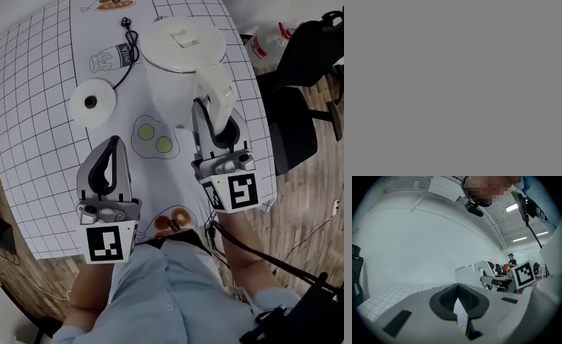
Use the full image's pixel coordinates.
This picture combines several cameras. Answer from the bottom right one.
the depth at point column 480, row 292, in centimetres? 6.5 centimetres
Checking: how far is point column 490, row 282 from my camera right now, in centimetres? 16.0 centimetres
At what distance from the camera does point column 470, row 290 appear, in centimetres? 7.5 centimetres
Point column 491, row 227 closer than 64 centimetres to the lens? No
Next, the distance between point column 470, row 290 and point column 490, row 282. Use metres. 0.138 metres
